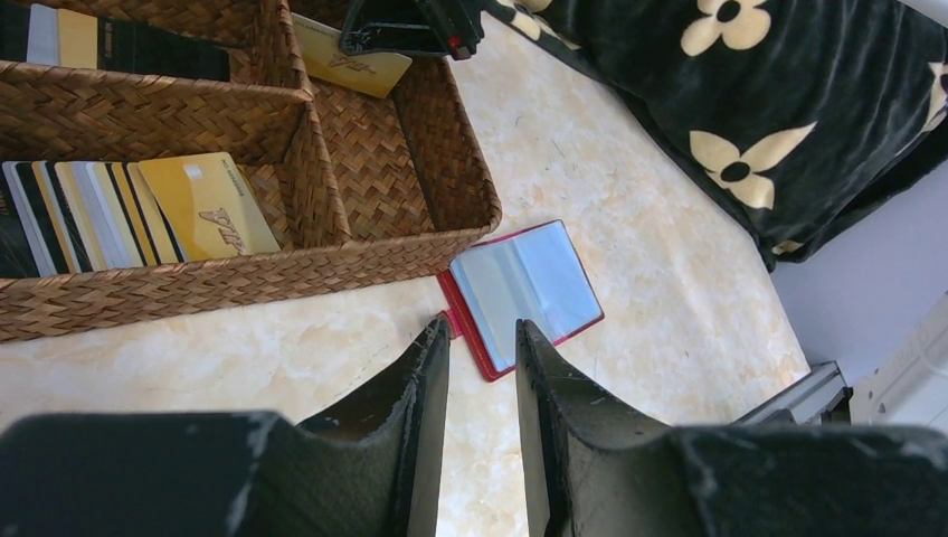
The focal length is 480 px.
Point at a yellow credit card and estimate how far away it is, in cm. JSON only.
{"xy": [199, 185], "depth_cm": 27.6}
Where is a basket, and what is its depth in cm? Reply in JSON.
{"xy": [74, 111], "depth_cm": 22.0}
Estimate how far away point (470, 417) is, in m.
0.345
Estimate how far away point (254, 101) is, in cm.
25.8
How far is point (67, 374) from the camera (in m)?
0.228
